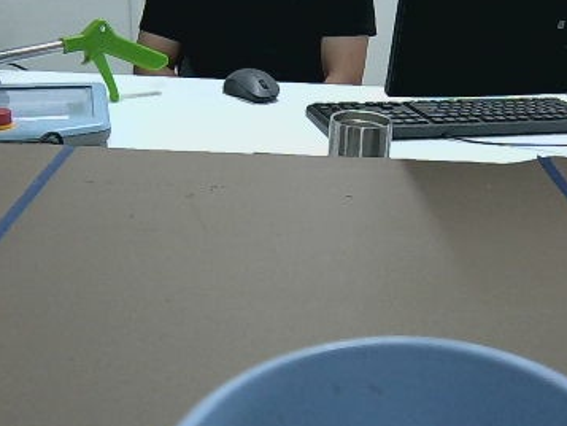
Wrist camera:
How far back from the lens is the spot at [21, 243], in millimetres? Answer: 454 millimetres
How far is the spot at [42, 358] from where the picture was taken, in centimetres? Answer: 34.5 centimetres
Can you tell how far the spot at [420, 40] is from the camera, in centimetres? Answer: 65.8 centimetres
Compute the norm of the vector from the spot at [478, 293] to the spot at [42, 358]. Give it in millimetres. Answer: 234 millimetres
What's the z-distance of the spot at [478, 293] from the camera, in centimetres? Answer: 41.5 centimetres
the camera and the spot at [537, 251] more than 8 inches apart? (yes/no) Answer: Yes
